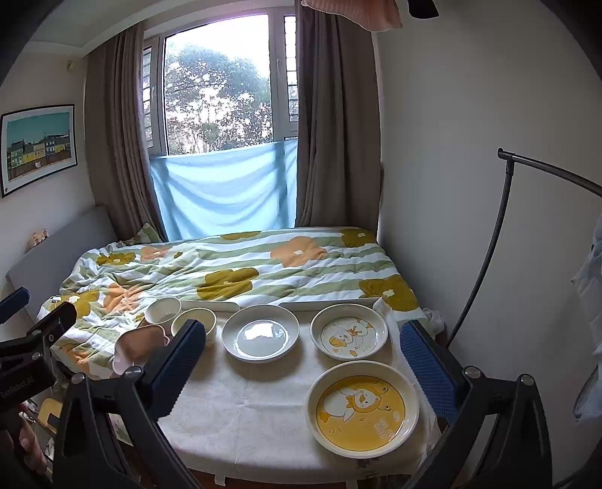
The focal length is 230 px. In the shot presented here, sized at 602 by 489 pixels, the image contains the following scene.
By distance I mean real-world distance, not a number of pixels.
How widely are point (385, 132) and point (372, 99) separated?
0.242 m

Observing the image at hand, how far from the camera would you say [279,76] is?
1243 mm

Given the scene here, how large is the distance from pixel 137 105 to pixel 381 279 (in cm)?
188.7

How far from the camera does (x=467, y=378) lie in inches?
2.39

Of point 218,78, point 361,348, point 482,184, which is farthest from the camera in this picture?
point 218,78

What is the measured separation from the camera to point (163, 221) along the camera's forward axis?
158.9cm

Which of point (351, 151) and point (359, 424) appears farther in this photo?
point (351, 151)

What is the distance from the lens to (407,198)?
42.42 inches

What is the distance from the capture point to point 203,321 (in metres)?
0.509

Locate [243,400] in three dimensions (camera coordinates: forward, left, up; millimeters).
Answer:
(359, 106, -264)

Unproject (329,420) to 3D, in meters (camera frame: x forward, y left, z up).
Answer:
(0.309, -0.046, -0.267)

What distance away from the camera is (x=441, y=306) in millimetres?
835

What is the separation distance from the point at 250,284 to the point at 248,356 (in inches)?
21.92

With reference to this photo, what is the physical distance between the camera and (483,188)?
0.538 m

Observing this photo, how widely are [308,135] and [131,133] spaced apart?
1.265m

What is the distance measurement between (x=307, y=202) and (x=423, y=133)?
858 mm

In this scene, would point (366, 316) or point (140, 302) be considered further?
point (140, 302)

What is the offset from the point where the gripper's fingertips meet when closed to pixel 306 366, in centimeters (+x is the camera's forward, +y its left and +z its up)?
(30.0, -0.8, -18.4)

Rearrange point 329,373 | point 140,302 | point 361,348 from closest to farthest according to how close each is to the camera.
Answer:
1. point 329,373
2. point 361,348
3. point 140,302

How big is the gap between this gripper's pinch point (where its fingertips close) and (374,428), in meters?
0.309

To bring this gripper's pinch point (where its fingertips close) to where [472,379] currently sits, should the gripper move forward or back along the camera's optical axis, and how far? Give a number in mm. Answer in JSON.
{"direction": "back", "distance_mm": 70}

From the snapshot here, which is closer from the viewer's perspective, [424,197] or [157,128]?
[424,197]

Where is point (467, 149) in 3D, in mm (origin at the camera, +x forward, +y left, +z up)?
(570, -563, 368)

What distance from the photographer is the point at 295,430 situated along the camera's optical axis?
1.002 feet

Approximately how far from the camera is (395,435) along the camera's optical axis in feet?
0.870

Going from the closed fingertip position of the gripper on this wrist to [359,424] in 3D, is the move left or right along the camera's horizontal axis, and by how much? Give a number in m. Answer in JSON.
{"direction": "right", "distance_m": 0.093}

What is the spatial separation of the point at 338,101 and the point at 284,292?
46.19 inches
